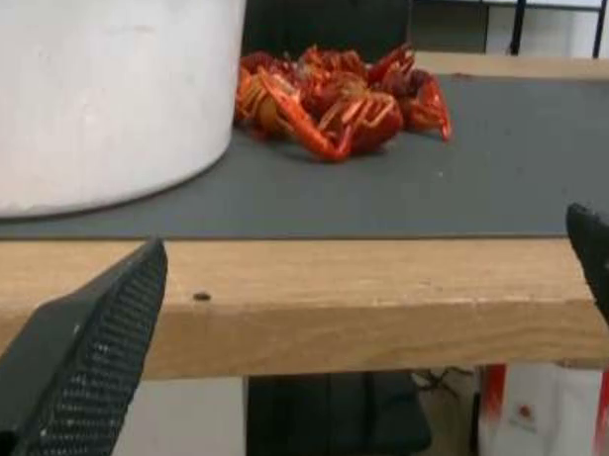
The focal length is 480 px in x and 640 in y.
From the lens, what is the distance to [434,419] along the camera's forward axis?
50.75 inches

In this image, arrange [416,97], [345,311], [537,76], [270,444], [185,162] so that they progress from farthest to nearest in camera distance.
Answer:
[270,444] > [537,76] > [416,97] > [185,162] > [345,311]

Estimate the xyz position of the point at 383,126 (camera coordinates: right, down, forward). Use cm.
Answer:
(4.7, -4.5, 28.0)

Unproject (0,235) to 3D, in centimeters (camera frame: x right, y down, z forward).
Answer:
(-11.9, 0.2, 19.3)

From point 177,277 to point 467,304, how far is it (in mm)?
103

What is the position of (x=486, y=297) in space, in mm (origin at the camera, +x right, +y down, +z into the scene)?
(65, 18, 169)

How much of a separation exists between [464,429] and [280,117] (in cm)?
115.4

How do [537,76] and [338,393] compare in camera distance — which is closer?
[537,76]

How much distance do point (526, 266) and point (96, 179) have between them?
0.18 m

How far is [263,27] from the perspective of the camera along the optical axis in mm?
618

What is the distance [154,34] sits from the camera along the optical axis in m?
0.20

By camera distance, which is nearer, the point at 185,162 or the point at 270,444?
the point at 185,162

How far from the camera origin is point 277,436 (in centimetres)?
114.8

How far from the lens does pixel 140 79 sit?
0.20m

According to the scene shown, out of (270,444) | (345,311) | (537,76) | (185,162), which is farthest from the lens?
(270,444)

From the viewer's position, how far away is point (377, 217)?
216 mm

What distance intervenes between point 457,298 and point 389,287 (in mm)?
24

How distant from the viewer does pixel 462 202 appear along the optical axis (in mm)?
234

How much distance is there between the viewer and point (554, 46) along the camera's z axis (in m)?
2.76

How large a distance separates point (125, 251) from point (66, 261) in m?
0.02

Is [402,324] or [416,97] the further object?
[416,97]

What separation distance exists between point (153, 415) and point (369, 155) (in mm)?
852

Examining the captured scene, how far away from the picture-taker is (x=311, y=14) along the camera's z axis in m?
0.62
